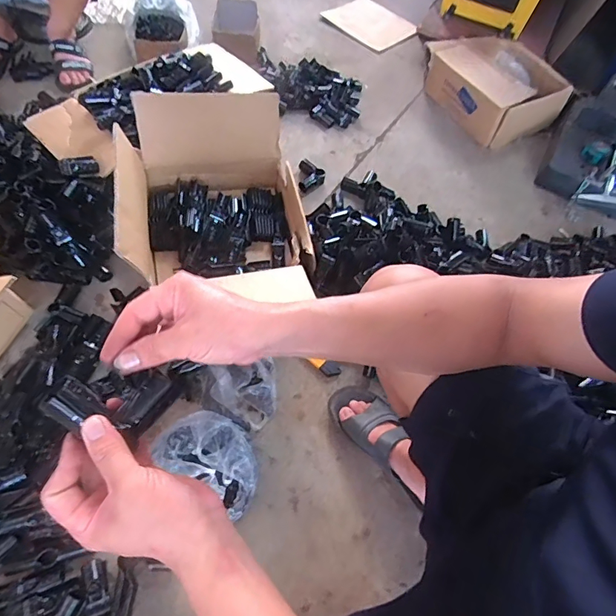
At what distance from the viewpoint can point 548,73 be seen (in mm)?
1374

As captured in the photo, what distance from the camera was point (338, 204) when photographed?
1109mm

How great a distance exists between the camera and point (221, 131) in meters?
0.944

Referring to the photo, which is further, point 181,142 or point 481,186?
point 481,186

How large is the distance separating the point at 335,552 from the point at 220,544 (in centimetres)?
49.7

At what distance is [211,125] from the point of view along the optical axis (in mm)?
931

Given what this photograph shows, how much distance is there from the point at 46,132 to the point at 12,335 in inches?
20.42

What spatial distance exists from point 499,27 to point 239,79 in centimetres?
103.4

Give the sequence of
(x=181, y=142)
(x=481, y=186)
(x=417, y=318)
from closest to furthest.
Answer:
(x=417, y=318) < (x=181, y=142) < (x=481, y=186)

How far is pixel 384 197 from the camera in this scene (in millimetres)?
1112

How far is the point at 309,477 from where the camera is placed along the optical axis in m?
0.803

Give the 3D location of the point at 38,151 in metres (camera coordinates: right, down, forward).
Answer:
(-0.620, -0.359, 0.993)

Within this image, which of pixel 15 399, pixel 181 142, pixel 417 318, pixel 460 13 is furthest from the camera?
pixel 460 13

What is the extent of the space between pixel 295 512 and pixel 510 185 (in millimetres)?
1072

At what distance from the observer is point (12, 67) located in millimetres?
1310

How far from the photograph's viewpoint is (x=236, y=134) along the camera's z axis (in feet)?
3.120

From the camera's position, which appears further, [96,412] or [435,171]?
[435,171]

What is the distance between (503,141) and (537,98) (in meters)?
0.139

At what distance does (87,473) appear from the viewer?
353 millimetres

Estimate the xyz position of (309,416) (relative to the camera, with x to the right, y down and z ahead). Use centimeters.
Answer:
(0.4, 21.4, 85.1)

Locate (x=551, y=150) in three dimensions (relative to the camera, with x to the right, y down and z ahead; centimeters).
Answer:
(73.7, -47.8, 131.1)

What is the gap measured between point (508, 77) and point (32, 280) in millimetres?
1387

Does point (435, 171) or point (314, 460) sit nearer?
point (314, 460)
